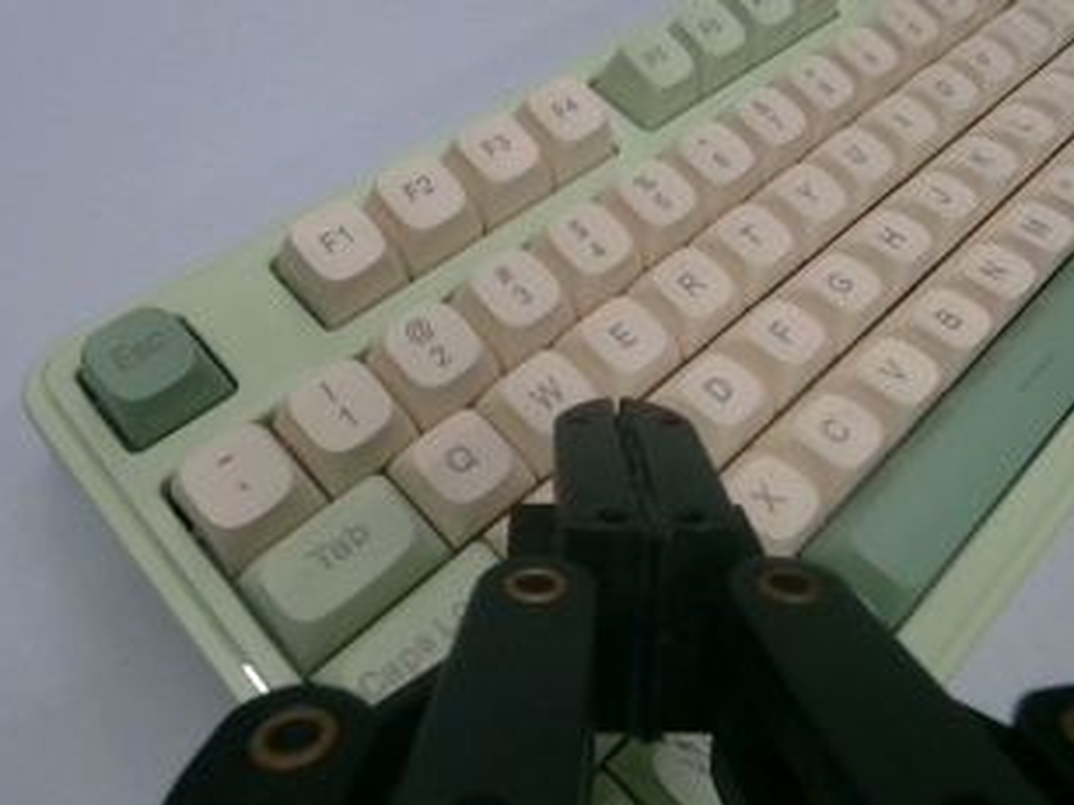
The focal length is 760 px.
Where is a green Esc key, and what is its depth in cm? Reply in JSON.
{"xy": [155, 379], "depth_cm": 11.7}
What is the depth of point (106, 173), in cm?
19.0
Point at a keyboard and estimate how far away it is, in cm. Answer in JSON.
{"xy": [876, 229], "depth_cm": 15.5}
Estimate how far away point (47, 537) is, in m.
0.141
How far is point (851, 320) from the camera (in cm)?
14.3
